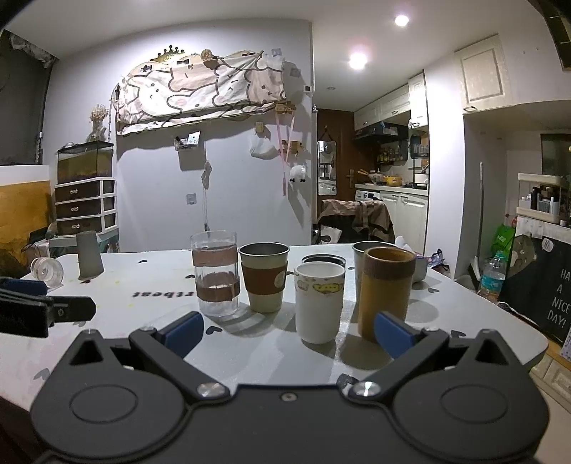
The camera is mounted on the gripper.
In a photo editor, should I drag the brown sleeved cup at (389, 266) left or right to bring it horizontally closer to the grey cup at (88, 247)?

left

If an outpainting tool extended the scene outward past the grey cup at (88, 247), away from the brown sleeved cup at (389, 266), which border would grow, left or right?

left

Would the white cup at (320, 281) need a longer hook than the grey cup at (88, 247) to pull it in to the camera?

no

